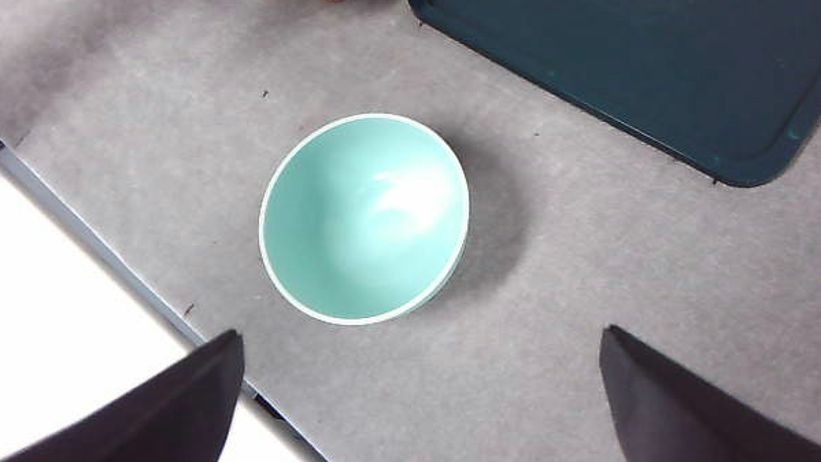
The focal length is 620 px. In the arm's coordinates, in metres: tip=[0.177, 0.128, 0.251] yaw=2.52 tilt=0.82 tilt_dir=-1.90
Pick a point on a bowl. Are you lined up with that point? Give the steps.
Bowl: at (363, 218)
Where the gripper would land if it went straight down: (548, 423)
Offset right in the picture ≈ -0.104 m
Offset up in the picture ≈ 0.121 m
Picture right, in the arm's axes = (cos(yaw), sin(yaw)) = (cos(2.52), sin(2.52)) = (-0.813, 0.582)
Picture up, in the arm's axes = (-sin(yaw), cos(yaw)) = (-0.582, -0.813)
Move = offset right * picture right + offset up * picture up = -0.104 * (-0.813, 0.582) + 0.121 * (-0.582, -0.813) = (0.014, -0.159) m
Target = tip + move = (0.177, 0.128) + (0.014, -0.159) = (0.191, -0.031) m
Length of the move = sqrt(0.014^2 + (-0.159)^2) = 0.160 m
Lined up (within 0.02 m)? 0.160 >= 0.02, so no
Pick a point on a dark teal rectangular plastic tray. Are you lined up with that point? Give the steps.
Dark teal rectangular plastic tray: at (680, 13)
Where the gripper would land if it went straight down: (548, 423)
Offset right in the picture ≈ 0.098 m
Offset up in the picture ≈ 0.234 m
Picture right, in the arm's axes = (cos(yaw), sin(yaw)) = (cos(2.52), sin(2.52)) = (-0.813, 0.582)
Picture up, in the arm's axes = (-sin(yaw), cos(yaw)) = (-0.582, -0.813)
Move = offset right * picture right + offset up * picture up = 0.098 * (-0.813, 0.582) + 0.234 * (-0.582, -0.813) = (-0.216, -0.133) m
Target = tip + move = (0.177, 0.128) + (-0.216, -0.133) = (-0.039, -0.005) m
Length of the move = sqrt((-0.216)^2 + (-0.133)^2) = 0.254 m
Lined up (within 0.02 m)? 0.254 >= 0.02, so no
